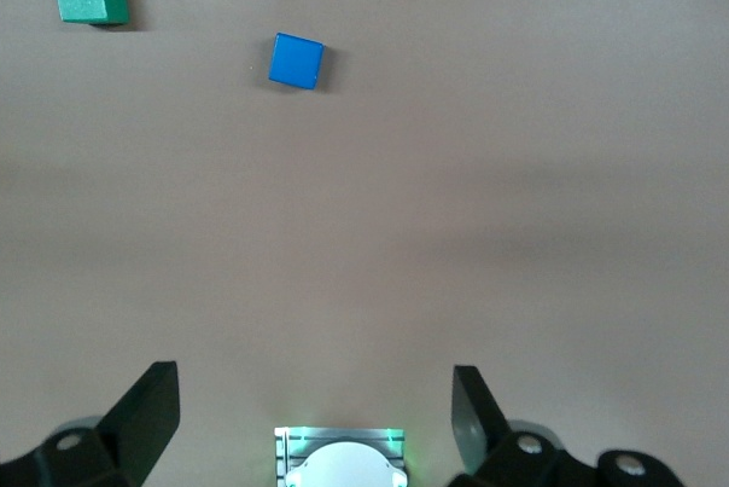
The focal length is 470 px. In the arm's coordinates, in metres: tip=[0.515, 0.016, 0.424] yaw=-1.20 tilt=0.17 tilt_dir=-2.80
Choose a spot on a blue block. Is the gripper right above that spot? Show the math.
Blue block: at (296, 57)
Going straight down, the gripper lands at: (340, 155)
Offset right in the picture ≈ -0.044 m
Offset up in the picture ≈ 0.115 m
Picture right, in the arm's axes = (cos(yaw), sin(yaw)) = (cos(-1.20), sin(-1.20)) = (0.362, -0.932)
Picture up, in the arm's axes = (-sin(yaw), cos(yaw)) = (0.932, 0.362)
Move = offset right · picture right + offset up · picture up = -0.044 · (0.362, -0.932) + 0.115 · (0.932, 0.362) = (0.091, 0.083) m
Goal = tip + move = (0.515, 0.016) + (0.091, 0.083) = (0.606, 0.099) m
Distance to move = √(0.091² + 0.083²) = 0.123 m
Lined up (within 0.02 m)? 0.123 ≥ 0.02, so no
